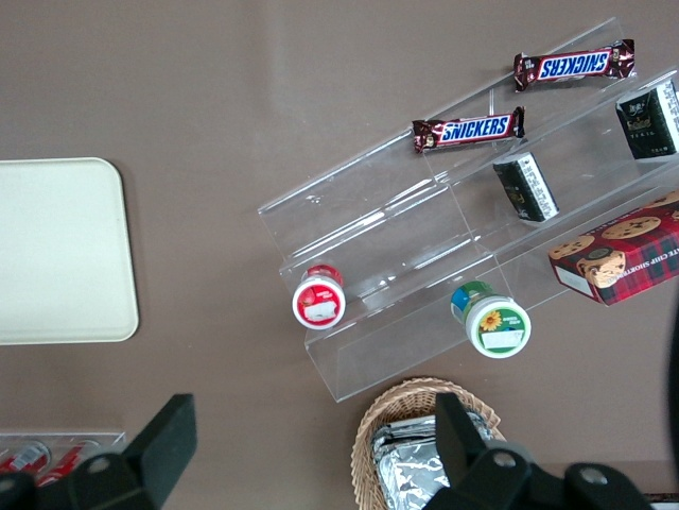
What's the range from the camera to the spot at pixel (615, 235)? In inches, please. 15.2
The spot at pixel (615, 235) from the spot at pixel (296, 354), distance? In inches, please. 16.5
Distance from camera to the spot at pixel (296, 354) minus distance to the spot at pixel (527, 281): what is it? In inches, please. 4.3
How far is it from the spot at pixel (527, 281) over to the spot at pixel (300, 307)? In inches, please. 10.8
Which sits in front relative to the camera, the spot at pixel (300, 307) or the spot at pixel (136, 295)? spot at pixel (300, 307)
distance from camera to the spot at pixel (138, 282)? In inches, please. 23.1
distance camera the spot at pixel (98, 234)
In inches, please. 22.8
